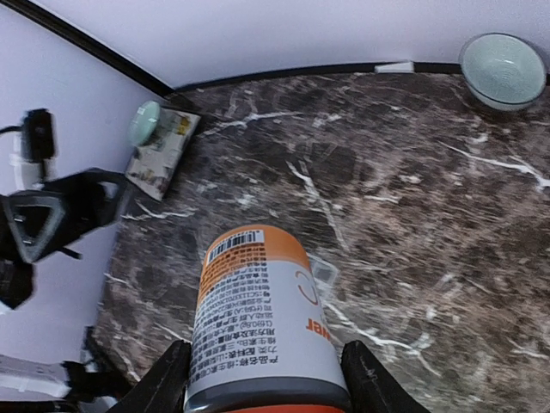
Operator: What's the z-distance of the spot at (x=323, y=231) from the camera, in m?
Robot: The depth is 0.392 meters.
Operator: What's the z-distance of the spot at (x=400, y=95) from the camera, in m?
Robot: The depth is 0.375 meters.
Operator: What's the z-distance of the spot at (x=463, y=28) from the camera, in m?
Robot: The depth is 0.281 meters.
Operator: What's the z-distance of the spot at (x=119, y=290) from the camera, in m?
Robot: The depth is 0.637 meters.
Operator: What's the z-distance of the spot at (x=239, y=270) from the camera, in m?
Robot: The depth is 0.107 meters.
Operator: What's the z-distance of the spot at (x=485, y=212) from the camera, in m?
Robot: The depth is 0.277 meters.
